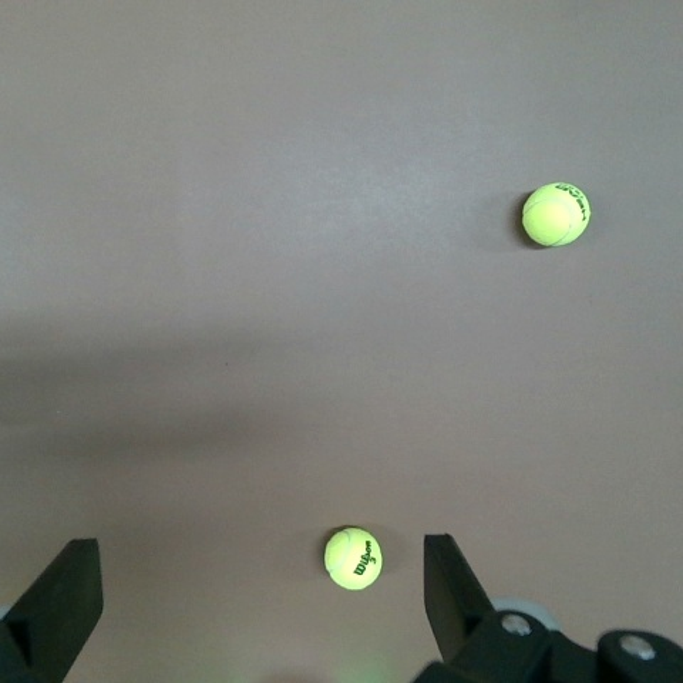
Measured side to side, is the tennis ball larger than 0.03 m?
yes

